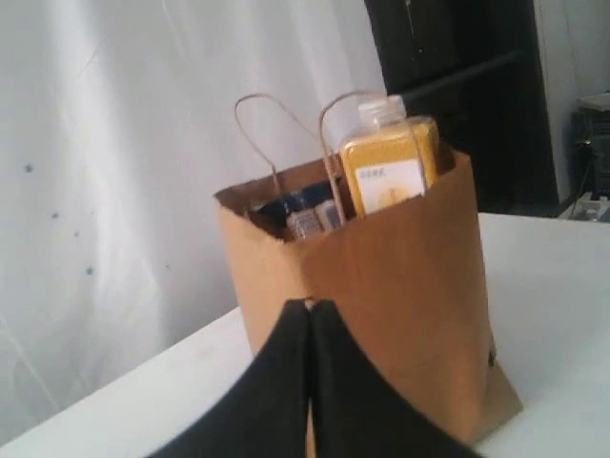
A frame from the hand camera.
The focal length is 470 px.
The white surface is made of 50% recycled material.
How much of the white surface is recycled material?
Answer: 50%
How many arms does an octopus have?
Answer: An octopus has eight arms.
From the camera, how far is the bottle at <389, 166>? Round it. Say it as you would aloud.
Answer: sixteen inches
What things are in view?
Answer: A paper bag holding a yellow bottle and some dark items stands on a white surface, with black gripper fingers in front.
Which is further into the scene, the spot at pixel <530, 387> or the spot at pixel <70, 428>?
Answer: the spot at pixel <70, 428>
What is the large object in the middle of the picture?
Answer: It is a brown paper bag with handles.
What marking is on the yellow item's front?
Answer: A white label with dark print
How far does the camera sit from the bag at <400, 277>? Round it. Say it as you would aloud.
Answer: fourteen inches
